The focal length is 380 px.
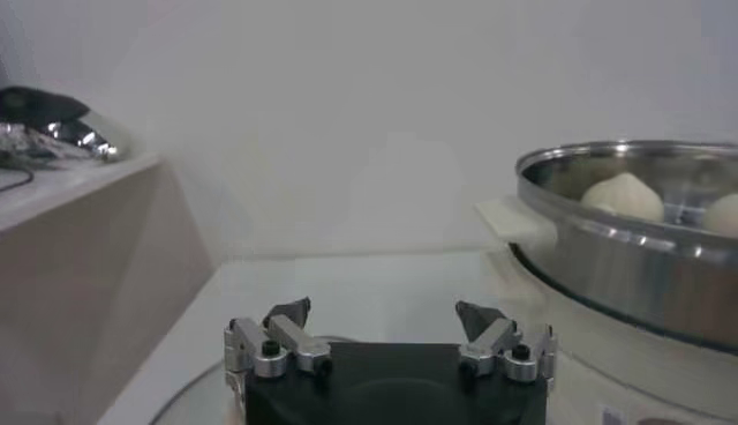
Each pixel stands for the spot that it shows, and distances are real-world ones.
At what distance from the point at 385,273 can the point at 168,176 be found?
0.403 meters

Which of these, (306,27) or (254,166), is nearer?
(306,27)

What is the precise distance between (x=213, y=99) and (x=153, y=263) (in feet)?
1.094

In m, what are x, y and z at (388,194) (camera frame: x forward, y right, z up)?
(0.641, 0.029, 0.033)

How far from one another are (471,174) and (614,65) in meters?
0.255

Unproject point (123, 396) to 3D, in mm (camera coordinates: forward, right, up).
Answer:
(410, -270, -199)

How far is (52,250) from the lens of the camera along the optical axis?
70.1 cm

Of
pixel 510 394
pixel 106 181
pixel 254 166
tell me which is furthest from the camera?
pixel 254 166

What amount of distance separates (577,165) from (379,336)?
12.07 inches

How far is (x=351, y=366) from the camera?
14.9cm

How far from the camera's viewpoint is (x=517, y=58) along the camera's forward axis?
551 millimetres

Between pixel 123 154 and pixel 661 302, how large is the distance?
68.5cm

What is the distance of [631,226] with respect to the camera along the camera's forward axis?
23.8 centimetres

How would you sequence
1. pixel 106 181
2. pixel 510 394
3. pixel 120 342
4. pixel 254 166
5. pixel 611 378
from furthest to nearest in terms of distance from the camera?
1. pixel 120 342
2. pixel 254 166
3. pixel 106 181
4. pixel 611 378
5. pixel 510 394

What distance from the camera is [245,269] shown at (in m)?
0.652

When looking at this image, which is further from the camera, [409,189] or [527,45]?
[409,189]

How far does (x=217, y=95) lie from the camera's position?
1.949ft

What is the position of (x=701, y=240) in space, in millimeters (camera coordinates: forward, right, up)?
(213, 188, -15)

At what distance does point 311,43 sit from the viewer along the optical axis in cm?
56.1

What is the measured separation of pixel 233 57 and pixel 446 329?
1.638 ft

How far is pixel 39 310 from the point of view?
2.460 feet

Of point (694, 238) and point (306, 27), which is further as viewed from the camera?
point (306, 27)

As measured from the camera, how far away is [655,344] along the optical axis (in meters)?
0.245
